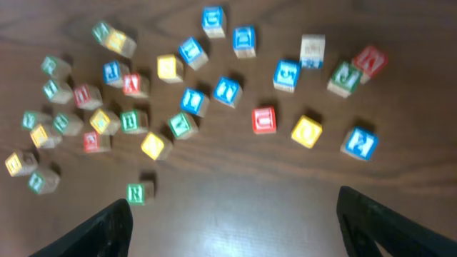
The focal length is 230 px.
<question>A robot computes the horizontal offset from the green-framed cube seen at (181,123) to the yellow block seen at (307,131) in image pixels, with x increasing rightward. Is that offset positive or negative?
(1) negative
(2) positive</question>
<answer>2</answer>
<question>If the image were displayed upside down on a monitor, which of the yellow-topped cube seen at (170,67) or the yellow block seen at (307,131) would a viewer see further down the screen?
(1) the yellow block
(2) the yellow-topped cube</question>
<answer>2</answer>
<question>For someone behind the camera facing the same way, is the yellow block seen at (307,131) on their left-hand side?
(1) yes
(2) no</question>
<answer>2</answer>
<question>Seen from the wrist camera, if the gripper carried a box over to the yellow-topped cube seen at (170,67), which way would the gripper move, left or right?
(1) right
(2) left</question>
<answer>2</answer>
